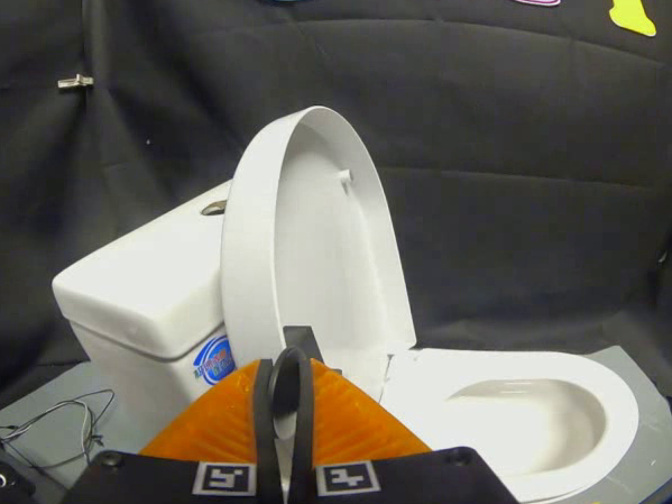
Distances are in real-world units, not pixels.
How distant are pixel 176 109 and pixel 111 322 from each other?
2.780ft

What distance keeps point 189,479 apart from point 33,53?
44.54 inches

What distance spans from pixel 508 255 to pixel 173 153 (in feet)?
3.053

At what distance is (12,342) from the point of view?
72.2 centimetres

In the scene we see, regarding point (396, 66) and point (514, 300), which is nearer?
point (396, 66)

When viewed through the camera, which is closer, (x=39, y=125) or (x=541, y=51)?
(x=541, y=51)

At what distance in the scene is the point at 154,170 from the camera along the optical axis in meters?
0.933

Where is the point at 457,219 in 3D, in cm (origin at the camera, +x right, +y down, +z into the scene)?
(28.9, -8.3, 84.0)

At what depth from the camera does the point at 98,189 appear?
91.6 centimetres

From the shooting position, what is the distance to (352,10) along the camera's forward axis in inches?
25.24

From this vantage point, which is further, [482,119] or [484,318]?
[484,318]

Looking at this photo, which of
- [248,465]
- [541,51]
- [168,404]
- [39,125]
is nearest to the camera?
[248,465]

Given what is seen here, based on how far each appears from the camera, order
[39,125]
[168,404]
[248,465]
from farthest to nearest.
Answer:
1. [39,125]
2. [168,404]
3. [248,465]

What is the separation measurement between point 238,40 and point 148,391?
0.848 metres

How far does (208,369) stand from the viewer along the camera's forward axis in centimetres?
20.6

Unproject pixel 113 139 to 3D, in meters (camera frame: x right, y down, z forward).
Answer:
(-0.636, -0.364, 0.875)

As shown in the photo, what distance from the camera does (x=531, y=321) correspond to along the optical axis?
36.92 inches

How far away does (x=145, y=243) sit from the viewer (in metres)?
0.245

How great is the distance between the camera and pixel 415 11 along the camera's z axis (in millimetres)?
620

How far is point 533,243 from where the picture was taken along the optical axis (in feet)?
2.717

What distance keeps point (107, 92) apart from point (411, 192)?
0.896 m

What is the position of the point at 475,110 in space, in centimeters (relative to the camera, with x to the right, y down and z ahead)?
(31.3, -34.2, 70.8)

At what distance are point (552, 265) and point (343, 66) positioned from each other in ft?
2.485
